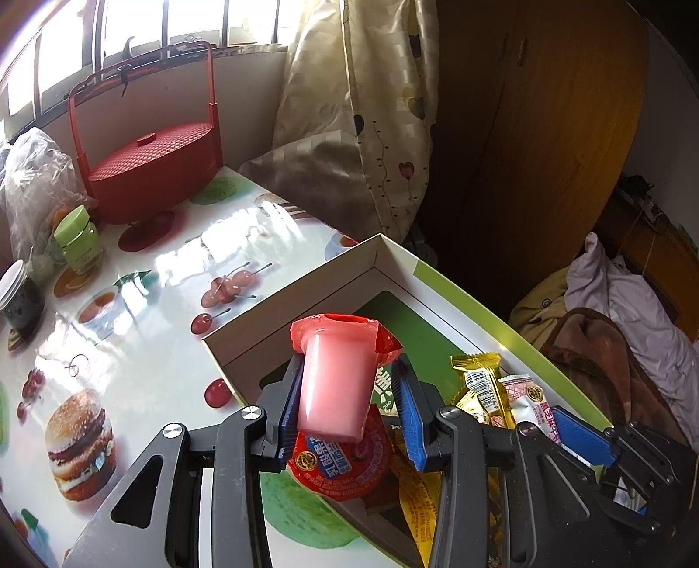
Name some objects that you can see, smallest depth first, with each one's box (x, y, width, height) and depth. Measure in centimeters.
1. yellow snack packet: [391, 429, 112, 139]; 9.1 cm
2. red jelly cup: [287, 405, 105, 96]; 9.1 cm
3. pink snack packet: [499, 374, 61, 69]; 12.0 cm
4. yellow snack packet: [455, 389, 36, 36]; 12.3 cm
5. yellow snack packet: [451, 353, 64, 76]; 14.4 cm
6. cardboard box: [204, 235, 407, 333]; 19.5 cm
7. red lidded basket: [69, 41, 154, 183]; 24.0 cm
8. beige curtain: [240, 0, 198, 242]; 49.2 cm

